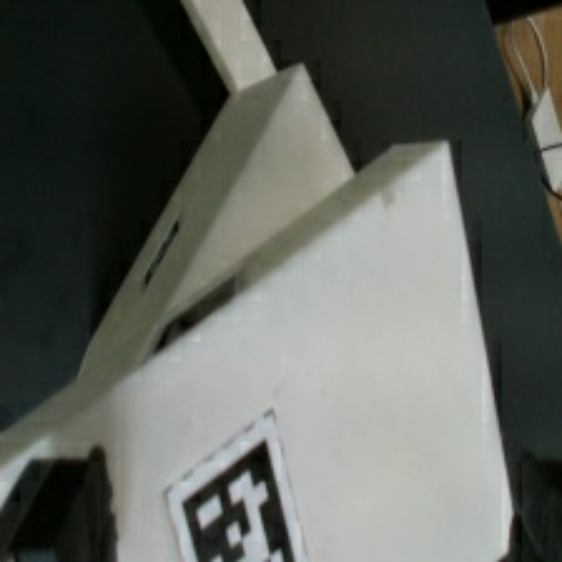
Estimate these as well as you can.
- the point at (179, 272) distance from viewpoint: 13 cm.
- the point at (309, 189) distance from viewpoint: 13 cm.
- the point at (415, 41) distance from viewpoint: 28 cm.
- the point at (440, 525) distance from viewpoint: 9 cm.
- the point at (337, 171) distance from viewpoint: 13 cm.
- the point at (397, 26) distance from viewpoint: 28 cm.
